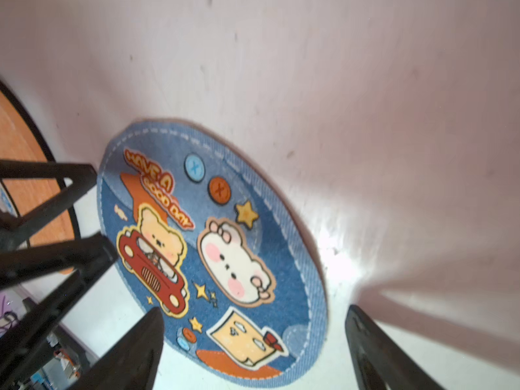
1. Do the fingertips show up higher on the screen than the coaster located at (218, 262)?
No.
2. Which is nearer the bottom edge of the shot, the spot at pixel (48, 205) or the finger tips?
The finger tips are nearer the bottom of the shot than the spot at pixel (48, 205).
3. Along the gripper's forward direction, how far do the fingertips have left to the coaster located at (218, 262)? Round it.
4 cm from the fingertips.
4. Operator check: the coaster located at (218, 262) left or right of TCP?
It's left for the coaster located at (218, 262).
